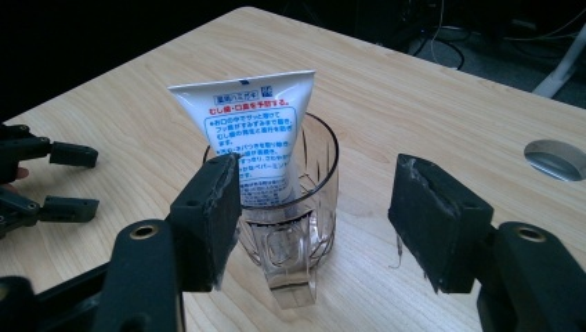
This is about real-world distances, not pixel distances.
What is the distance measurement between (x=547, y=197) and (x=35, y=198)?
1.566 feet

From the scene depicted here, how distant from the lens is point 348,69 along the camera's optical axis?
1.298 ft

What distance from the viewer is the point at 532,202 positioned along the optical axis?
24.0 cm

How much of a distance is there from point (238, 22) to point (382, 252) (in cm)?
47.1

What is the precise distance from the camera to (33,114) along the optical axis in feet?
1.35

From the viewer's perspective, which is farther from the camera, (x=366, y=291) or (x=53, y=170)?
(x=53, y=170)

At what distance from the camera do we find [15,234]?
28.0cm

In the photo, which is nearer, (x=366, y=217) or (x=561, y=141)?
(x=366, y=217)

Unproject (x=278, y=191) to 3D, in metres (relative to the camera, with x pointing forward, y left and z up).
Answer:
(0.149, 0.007, -0.013)

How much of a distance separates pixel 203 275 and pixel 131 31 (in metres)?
0.82

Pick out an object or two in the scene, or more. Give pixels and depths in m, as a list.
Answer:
- tube (256,130): 0.136 m
- grey round grommet (557,159): 0.280 m
- mug (293,228): 0.159 m

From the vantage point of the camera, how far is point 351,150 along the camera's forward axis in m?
0.30

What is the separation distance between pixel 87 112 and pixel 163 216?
0.23 metres

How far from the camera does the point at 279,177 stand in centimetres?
14.4

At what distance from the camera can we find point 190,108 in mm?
131

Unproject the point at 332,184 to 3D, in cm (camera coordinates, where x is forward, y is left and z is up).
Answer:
(16.1, -2.1, -1.0)

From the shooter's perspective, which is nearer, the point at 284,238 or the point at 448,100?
the point at 284,238

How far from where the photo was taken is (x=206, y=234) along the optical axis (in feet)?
0.23
